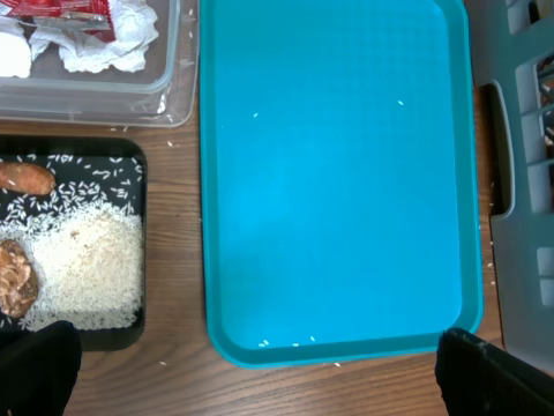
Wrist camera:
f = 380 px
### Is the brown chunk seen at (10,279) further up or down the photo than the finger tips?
Up

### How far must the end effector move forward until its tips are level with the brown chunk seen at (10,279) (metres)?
0.197 metres

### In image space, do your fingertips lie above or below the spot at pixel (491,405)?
Above

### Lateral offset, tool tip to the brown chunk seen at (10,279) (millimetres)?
Left by 219 millimetres

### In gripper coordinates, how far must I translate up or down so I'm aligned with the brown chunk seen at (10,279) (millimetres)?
Down by 128 millimetres

